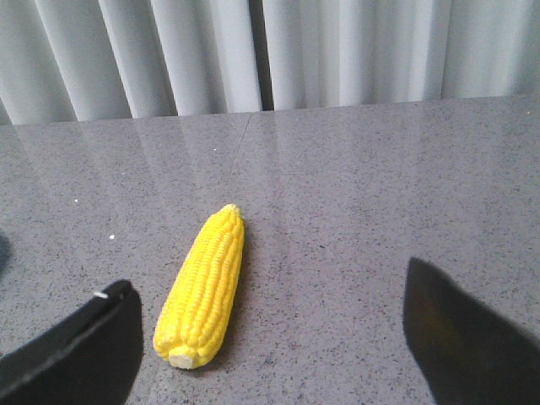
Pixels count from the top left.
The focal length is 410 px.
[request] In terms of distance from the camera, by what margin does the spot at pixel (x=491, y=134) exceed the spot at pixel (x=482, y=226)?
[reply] The spot at pixel (x=491, y=134) is 6.0 inches farther back.
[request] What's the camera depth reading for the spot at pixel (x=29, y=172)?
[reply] Depth: 24.6 inches.
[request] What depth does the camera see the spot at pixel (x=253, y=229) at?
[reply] I'd estimate 17.7 inches.
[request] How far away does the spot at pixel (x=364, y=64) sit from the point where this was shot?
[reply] It's about 26.9 inches away.
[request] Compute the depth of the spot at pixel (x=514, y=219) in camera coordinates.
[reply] That's 16.4 inches.
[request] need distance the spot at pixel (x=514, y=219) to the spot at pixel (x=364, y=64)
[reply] About 14.4 inches, straight-line.
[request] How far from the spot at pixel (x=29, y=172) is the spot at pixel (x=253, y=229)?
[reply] Just about 15.3 inches.
